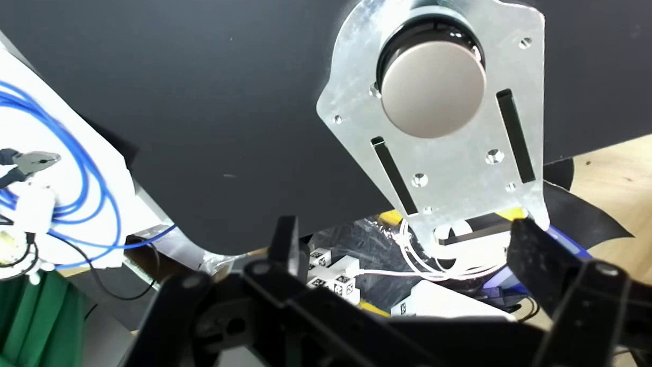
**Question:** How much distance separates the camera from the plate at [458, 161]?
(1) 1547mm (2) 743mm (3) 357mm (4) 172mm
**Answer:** 3

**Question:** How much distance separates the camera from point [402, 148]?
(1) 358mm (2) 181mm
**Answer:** 1

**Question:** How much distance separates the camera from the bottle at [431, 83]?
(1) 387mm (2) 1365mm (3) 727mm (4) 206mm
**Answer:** 4

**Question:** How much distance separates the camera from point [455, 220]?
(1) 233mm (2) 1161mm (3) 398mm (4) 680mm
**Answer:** 3

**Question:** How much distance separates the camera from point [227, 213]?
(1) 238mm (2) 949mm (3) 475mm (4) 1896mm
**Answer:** 3

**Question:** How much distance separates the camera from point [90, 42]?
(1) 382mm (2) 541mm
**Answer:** 1

